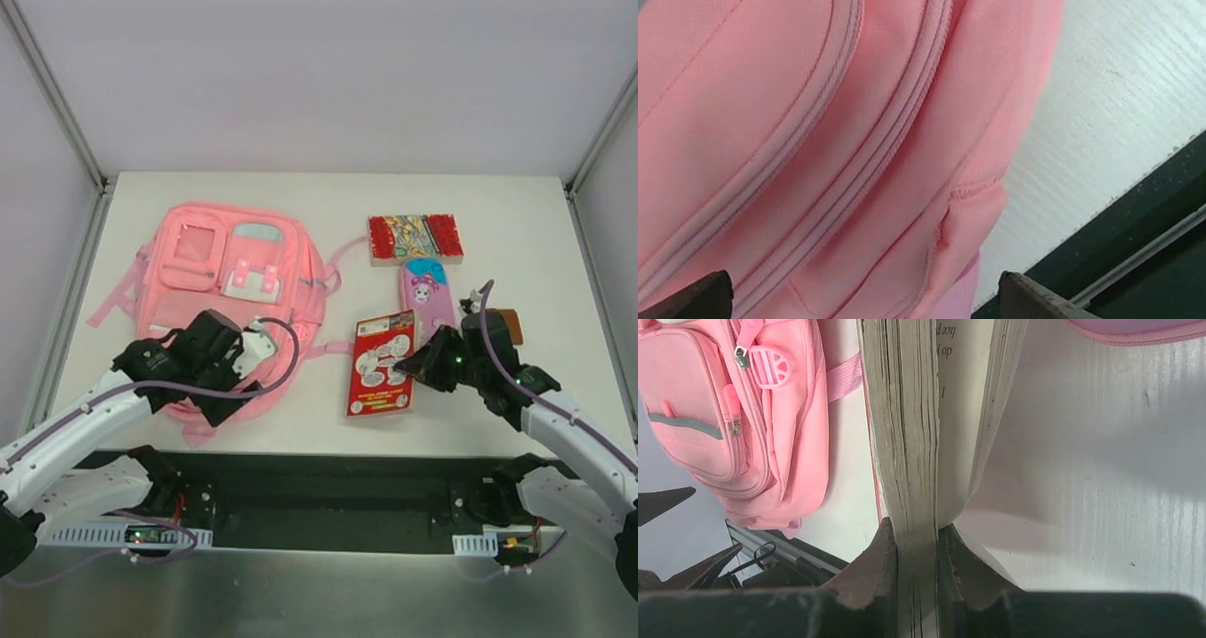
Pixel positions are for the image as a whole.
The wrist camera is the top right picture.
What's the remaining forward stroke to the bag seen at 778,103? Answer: 0.030 meters
